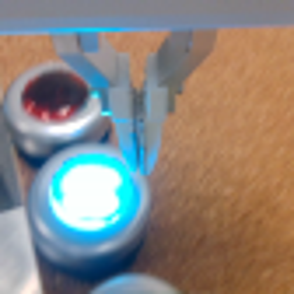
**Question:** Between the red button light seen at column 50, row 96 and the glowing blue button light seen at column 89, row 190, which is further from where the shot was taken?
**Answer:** the red button light

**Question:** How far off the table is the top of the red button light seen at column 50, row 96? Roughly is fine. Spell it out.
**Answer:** four centimetres

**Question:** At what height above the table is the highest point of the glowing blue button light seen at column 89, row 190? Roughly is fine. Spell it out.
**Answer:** four centimetres

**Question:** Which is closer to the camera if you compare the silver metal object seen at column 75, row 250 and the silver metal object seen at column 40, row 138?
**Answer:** the silver metal object seen at column 75, row 250

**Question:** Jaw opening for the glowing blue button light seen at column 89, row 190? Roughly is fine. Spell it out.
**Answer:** four centimetres

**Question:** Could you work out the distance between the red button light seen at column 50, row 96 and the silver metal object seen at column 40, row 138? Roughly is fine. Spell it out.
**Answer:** three centimetres

